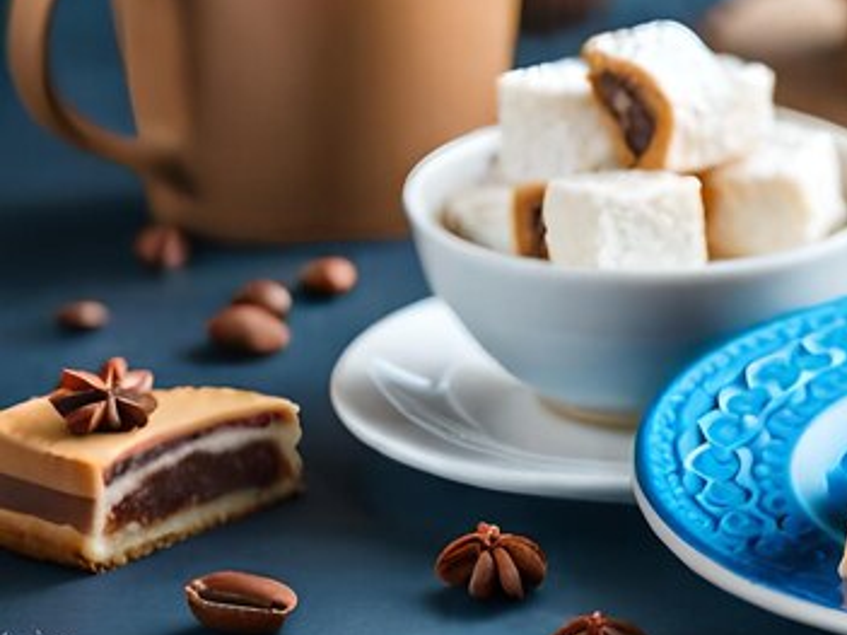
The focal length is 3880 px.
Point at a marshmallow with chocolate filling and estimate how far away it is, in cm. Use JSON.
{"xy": [679, 97], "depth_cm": 85.5}
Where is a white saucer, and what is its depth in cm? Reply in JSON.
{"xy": [469, 414], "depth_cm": 86.5}
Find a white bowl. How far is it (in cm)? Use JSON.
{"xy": [635, 310], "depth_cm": 84.1}
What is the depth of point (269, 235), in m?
0.989
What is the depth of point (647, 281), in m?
0.837
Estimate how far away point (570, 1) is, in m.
1.153
